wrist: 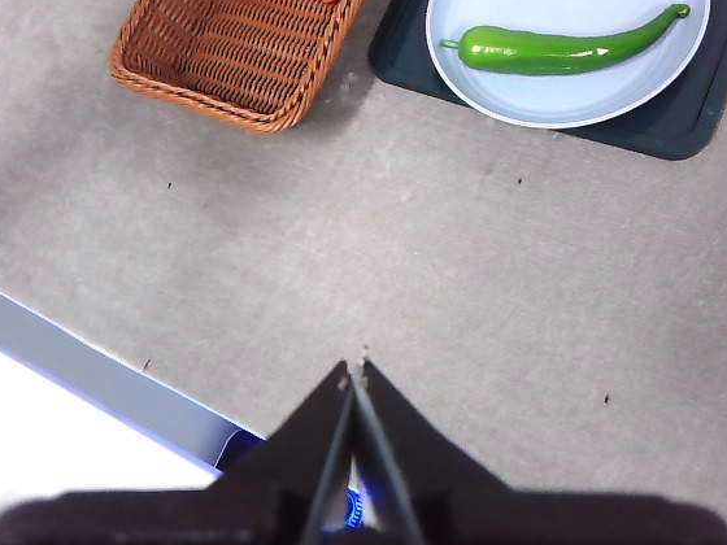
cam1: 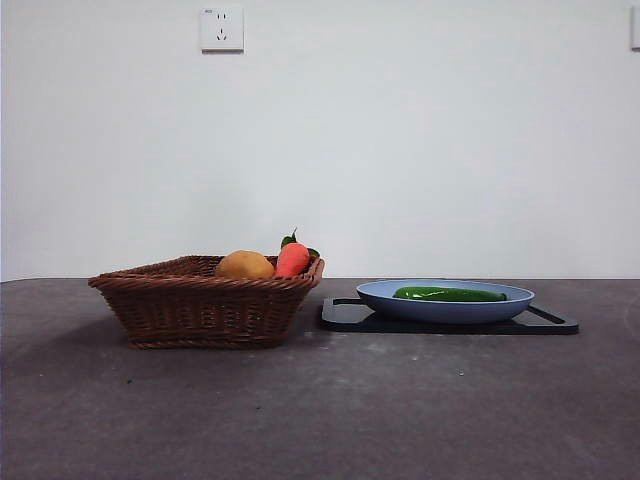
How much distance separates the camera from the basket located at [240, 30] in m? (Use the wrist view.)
0.526
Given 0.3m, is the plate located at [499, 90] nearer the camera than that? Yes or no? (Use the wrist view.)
no
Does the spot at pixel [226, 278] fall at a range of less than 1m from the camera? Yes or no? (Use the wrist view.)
yes
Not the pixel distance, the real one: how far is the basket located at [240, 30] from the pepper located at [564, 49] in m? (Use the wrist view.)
0.281
